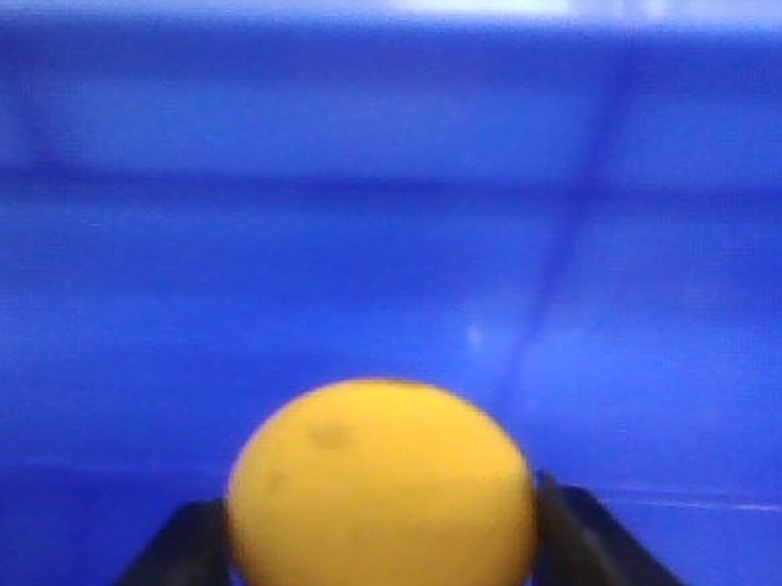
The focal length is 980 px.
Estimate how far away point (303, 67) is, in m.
0.116
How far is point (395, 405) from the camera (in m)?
0.114
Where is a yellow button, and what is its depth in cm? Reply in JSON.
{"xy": [381, 497], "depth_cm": 10.5}
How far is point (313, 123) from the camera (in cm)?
12.4
